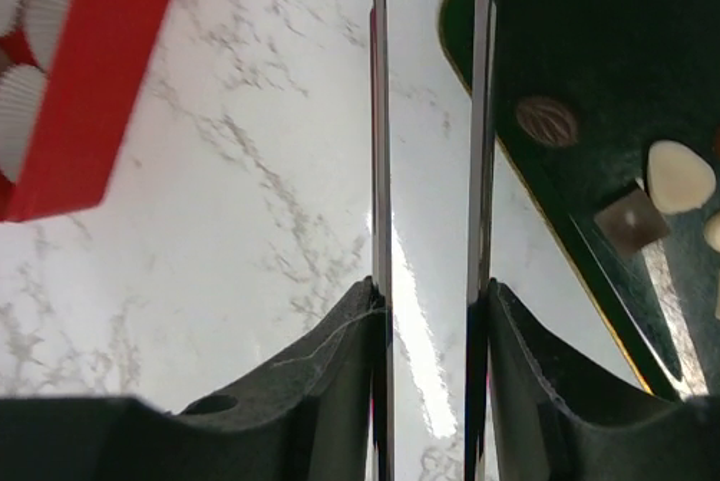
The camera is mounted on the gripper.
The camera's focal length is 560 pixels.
From the fingertips, the distance to the red box at pixel (x=111, y=58) comes to two hundred sixty-nine millimetres.
